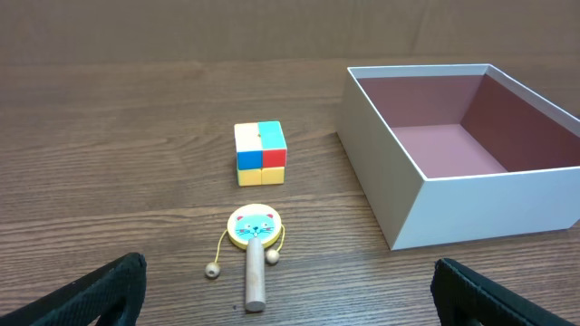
The left-right offset of the cube seen at <260, 141> with respect to the end effector is 3.0 cm left.
To line up with the yellow cat-face rattle, the gripper must shift left.
For the fingertips to be even with the cube seen at <260, 141>, the arm must advance 20.7 cm.
